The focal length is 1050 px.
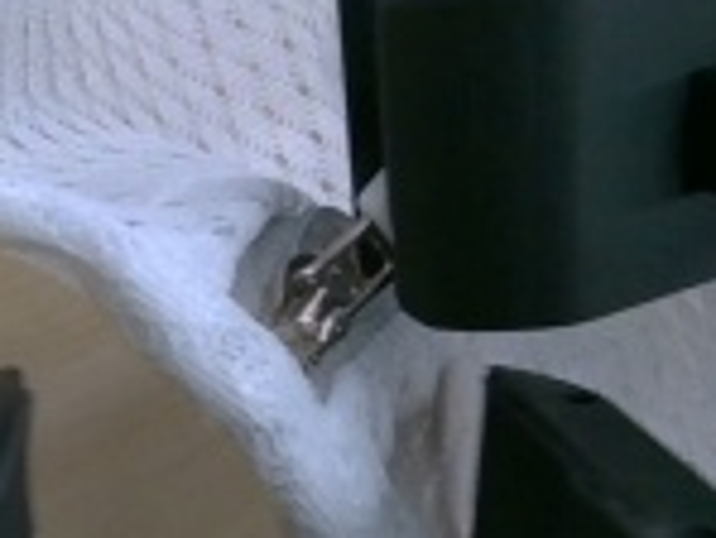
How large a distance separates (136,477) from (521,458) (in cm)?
5.9

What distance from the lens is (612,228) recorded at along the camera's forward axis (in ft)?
0.27

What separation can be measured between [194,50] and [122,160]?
28 mm

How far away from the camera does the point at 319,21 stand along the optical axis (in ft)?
0.61

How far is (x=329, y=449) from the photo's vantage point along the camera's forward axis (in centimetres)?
9.4

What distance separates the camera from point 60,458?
0.405 feet

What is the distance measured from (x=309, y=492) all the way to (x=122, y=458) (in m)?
0.05

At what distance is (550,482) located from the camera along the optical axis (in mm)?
86

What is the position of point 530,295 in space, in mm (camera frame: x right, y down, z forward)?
(13, 2, 84)

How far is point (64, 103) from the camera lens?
14.5 cm

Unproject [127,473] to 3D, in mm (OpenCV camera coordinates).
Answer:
(-30, 26, 130)

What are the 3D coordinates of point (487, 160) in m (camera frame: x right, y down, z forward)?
(0.009, -0.008, 0.081)

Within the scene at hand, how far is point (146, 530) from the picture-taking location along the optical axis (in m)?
0.13

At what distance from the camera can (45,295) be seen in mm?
133

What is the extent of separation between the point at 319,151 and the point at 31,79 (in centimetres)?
5.1

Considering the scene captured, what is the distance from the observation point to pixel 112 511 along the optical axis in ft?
0.41
